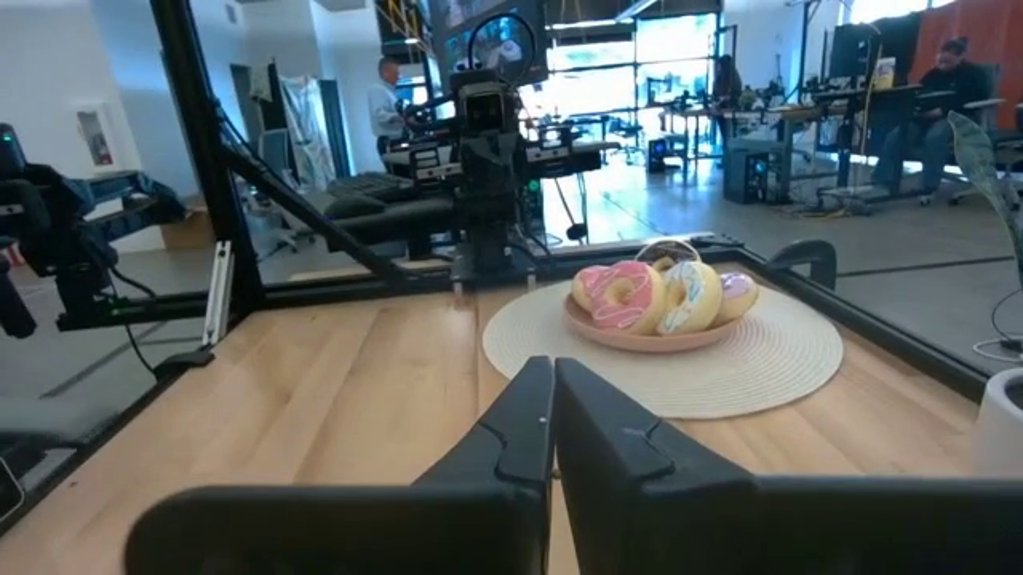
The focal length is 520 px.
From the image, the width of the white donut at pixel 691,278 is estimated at 5.1 cm.
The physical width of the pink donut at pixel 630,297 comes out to 7.9 cm.
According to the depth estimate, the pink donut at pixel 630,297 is 53.9 cm from the camera.
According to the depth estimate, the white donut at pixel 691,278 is 51.1 cm from the camera.
